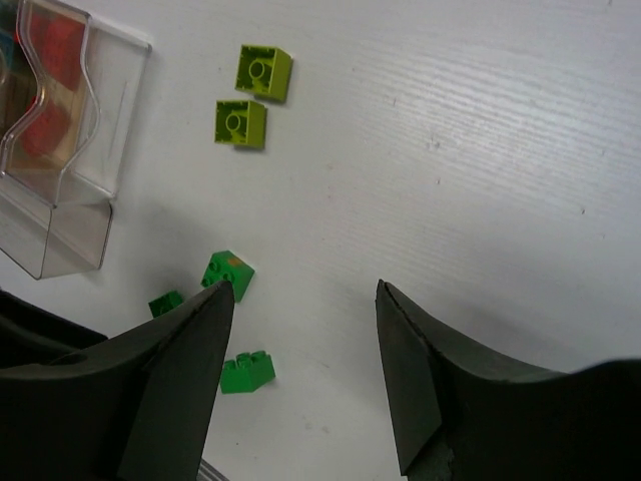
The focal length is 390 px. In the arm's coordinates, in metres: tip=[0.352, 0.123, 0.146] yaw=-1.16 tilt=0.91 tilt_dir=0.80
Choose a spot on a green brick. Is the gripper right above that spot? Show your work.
Green brick: at (263, 65)
Going straight down, the gripper lands at: (398, 259)
Offset right in the picture ≈ -0.091 m
Offset up in the picture ≈ 0.134 m
Picture right, in the arm's axes = (cos(yaw), sin(yaw)) = (cos(-1.16), sin(-1.16)) = (0.399, -0.917)
Picture up, in the arm's axes = (-sin(yaw), cos(yaw)) = (0.917, 0.399)
Move = offset right × picture right + offset up × picture up = -0.091 × (0.399, -0.917) + 0.134 × (0.917, 0.399) = (0.087, 0.137) m
Goal = tip + move = (0.352, 0.123) + (0.087, 0.137) = (0.439, 0.260) m
Distance to move = √(0.087² + 0.137²) = 0.162 m
Lined up (within 0.02 m)? 0.162 ≥ 0.02, so no
